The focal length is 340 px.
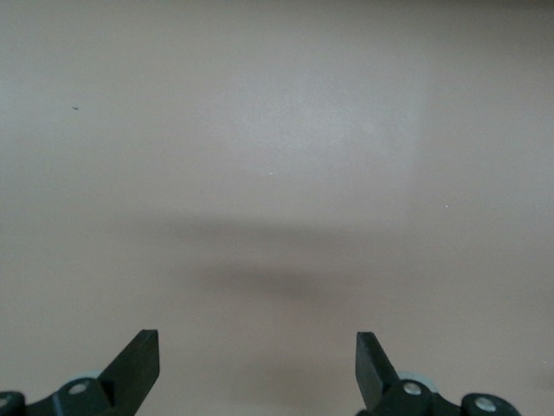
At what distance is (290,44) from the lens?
482 mm

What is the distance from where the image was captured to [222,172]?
0.511m

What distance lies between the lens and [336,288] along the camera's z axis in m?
0.532

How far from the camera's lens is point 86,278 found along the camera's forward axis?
539 mm

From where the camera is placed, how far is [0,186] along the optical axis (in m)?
0.521

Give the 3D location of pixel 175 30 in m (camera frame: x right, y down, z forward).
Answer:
(-0.151, -0.262, 0.483)

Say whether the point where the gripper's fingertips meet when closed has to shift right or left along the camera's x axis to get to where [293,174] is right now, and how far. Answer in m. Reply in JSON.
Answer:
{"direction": "right", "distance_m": 0.032}

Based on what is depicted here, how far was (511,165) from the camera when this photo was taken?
50.0 centimetres

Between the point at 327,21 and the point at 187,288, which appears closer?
the point at 327,21

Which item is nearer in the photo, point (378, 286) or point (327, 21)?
point (327, 21)

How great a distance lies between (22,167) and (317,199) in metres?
0.460

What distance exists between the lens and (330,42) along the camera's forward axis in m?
0.481

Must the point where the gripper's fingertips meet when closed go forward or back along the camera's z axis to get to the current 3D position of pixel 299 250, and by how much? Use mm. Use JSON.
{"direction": "forward", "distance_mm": 361}

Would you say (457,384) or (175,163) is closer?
(175,163)

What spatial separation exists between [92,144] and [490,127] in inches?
23.58

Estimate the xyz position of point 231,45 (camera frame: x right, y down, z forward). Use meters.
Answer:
(-0.070, -0.241, 0.484)

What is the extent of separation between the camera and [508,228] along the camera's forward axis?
0.513 meters

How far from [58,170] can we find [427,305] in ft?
2.024

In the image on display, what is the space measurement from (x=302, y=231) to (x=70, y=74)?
419mm

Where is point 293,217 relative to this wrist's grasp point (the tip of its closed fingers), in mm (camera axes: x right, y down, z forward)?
(32, -54, 354)

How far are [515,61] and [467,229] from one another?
250 mm

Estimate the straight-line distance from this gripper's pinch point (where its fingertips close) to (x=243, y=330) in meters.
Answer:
0.406

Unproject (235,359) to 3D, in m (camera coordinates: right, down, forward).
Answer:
(-0.072, 0.244, 0.553)

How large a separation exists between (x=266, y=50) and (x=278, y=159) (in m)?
0.158

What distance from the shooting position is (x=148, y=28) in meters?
0.483
